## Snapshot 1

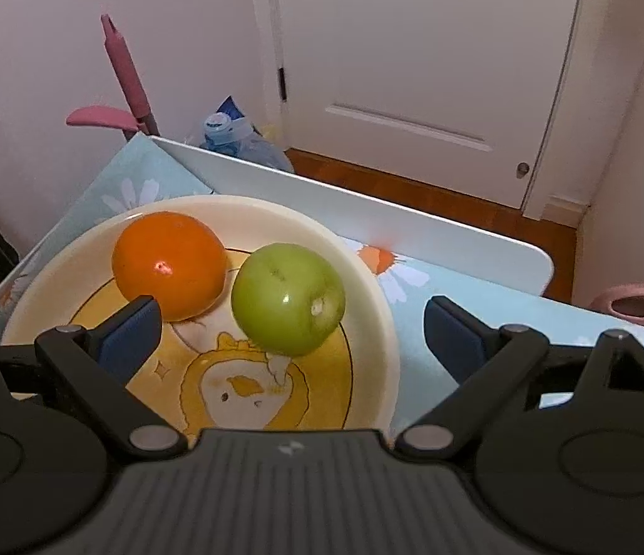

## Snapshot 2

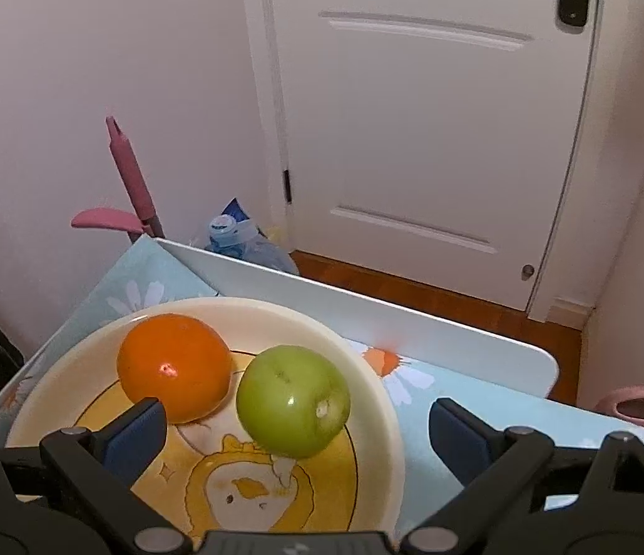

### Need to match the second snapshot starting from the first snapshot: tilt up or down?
up

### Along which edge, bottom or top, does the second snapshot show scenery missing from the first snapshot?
top

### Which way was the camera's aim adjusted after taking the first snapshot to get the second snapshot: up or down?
up

